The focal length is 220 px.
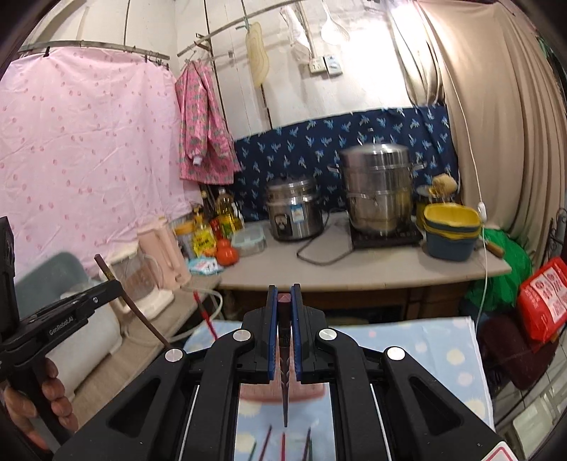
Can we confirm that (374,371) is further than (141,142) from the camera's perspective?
No

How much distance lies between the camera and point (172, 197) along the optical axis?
106.3cm

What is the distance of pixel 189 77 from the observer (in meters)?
0.915

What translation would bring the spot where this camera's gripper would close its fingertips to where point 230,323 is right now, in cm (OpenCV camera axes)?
(-16.7, 22.0, 48.8)

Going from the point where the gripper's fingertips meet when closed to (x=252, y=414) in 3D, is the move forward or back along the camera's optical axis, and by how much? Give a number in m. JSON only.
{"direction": "forward", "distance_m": 0.201}

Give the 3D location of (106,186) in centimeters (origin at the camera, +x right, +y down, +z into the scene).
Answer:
(-72.1, -20.8, 64.8)

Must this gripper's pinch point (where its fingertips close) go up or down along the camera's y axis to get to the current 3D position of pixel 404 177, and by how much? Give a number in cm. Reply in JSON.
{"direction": "up", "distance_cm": 24.9}

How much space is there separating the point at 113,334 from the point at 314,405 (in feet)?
1.817

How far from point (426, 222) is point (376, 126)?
567mm

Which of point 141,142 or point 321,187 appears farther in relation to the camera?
point 321,187

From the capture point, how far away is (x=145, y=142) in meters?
0.847

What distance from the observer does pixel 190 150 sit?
97.7cm

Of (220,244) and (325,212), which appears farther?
(325,212)

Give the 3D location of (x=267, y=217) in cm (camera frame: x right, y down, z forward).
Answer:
(-11.0, -12.7, 135.2)

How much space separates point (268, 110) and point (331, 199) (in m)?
0.641

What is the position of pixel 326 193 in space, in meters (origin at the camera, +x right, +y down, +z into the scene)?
(0.226, -0.244, 1.161)

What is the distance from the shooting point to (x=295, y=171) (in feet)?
3.707

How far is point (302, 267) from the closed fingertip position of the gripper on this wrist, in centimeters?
65.1

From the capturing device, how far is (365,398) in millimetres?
44

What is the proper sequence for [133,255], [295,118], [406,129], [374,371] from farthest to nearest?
[295,118]
[406,129]
[133,255]
[374,371]

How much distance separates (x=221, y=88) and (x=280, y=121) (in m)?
0.466

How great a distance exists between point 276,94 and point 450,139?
3.161 feet

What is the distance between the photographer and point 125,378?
1.150 ft

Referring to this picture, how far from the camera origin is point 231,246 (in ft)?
3.041

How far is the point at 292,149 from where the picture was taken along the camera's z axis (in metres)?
1.075

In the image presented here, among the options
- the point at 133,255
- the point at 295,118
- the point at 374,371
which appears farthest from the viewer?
the point at 295,118

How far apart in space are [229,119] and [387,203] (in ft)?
3.463
